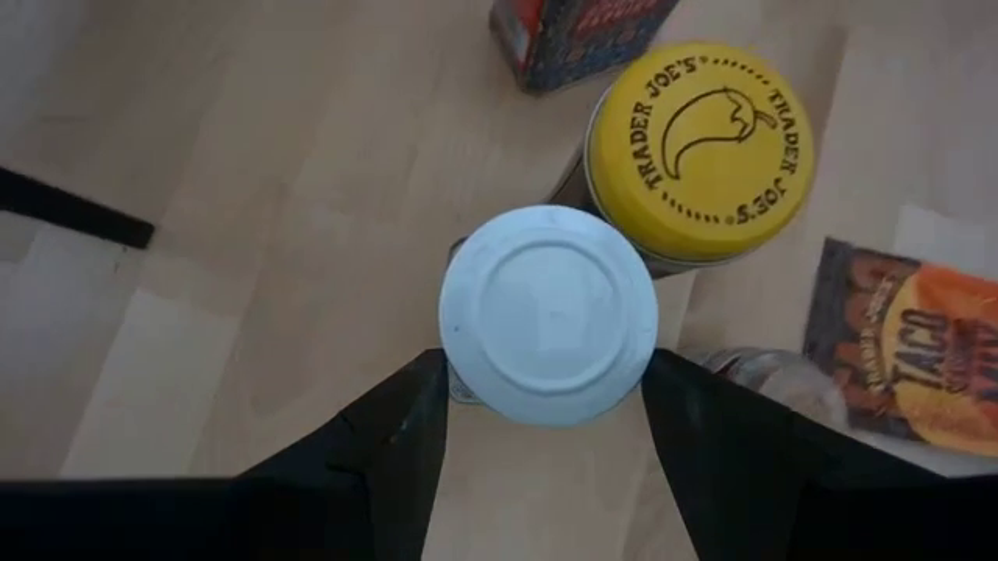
To be aimed dead at the yellow lid, I should move in my camera view up.
Moving straight along its axis, the tool tip reaches the level of the yellow lid after 0.7 inches.
